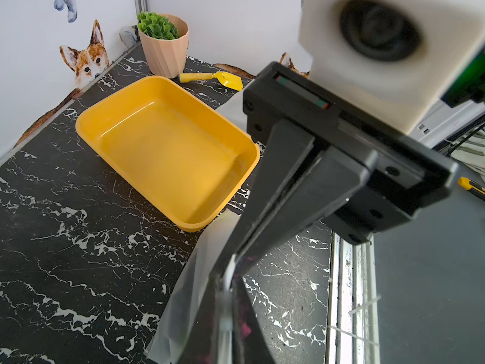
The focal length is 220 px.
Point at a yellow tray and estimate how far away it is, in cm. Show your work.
Location: (174, 148)
Opposite edges: (113, 94), (231, 197)
Apparent span = sqrt((231 - 113)**2 + (197 - 94)**2) = 157 px
Real span ~ 34.5 cm
Distance = focal length * real span / apparent span = 220 * 34.5 / 157 = 48.3 cm
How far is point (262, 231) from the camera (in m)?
0.094
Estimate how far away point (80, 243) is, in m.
0.388
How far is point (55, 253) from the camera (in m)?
0.373
